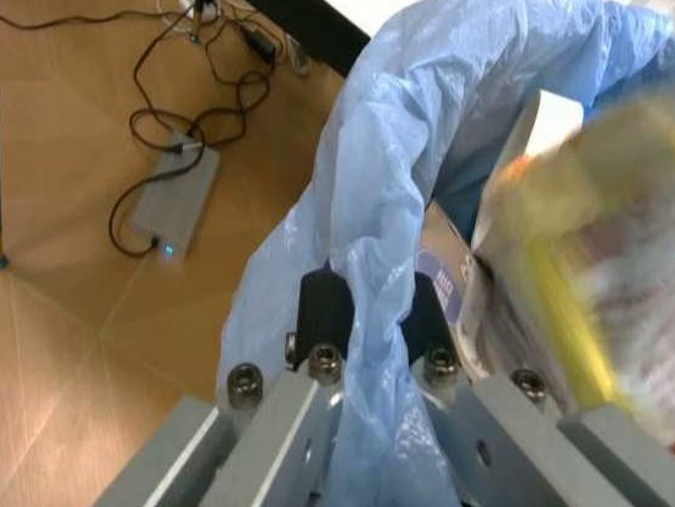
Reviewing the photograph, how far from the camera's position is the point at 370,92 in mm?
103

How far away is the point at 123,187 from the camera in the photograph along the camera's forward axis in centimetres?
99.7

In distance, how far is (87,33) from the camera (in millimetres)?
1134

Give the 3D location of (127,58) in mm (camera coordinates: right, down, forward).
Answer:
(-618, -429, 1156)

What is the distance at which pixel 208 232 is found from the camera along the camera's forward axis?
1044 mm

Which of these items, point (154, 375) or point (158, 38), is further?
point (158, 38)

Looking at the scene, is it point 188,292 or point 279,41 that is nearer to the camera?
point 188,292

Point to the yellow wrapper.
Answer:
(625, 298)

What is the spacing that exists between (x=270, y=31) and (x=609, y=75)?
1.436 meters

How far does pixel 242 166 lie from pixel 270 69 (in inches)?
14.04

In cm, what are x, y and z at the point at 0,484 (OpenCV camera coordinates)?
(-60.0, 30.8, 68.6)

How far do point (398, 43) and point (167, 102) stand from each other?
1.192 metres

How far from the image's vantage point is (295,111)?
1347mm

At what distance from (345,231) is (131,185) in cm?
105.3

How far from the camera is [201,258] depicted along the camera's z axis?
100.9cm

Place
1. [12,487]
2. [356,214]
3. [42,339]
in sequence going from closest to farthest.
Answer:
[356,214] < [12,487] < [42,339]

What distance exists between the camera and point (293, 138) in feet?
4.263

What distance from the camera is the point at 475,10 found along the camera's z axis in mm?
118
